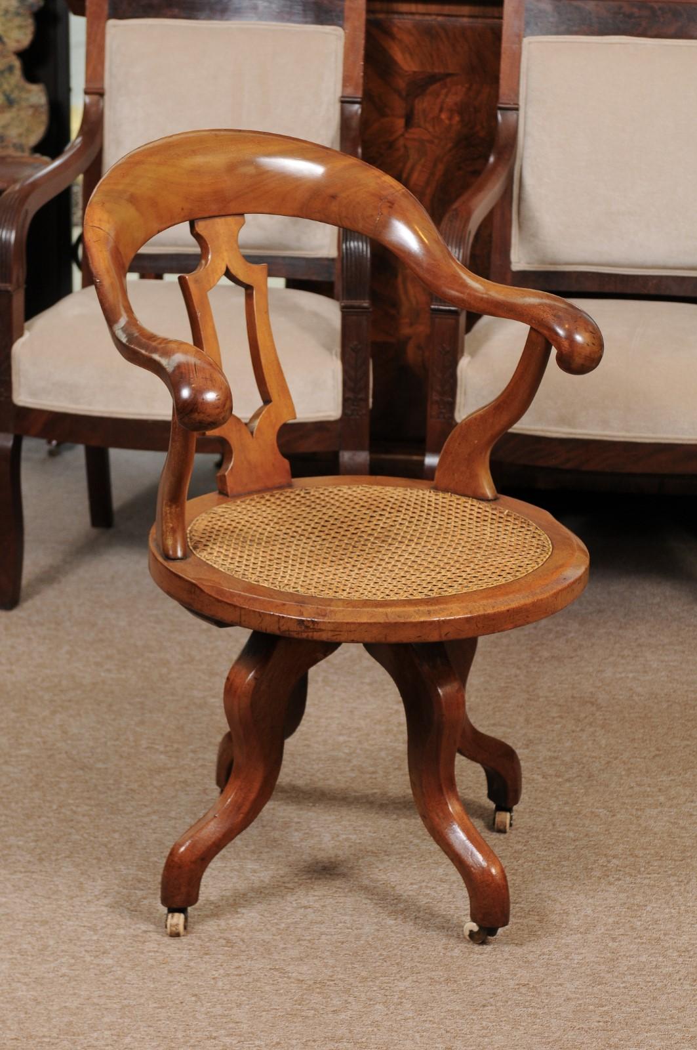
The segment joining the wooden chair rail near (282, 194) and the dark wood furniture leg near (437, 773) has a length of 72 cm.
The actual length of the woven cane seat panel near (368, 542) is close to 41 cm.
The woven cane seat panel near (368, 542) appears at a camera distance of 215 cm.
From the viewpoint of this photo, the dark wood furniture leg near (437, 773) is 214 cm away.
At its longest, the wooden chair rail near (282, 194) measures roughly 61 cm.
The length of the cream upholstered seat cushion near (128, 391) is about 49 cm.
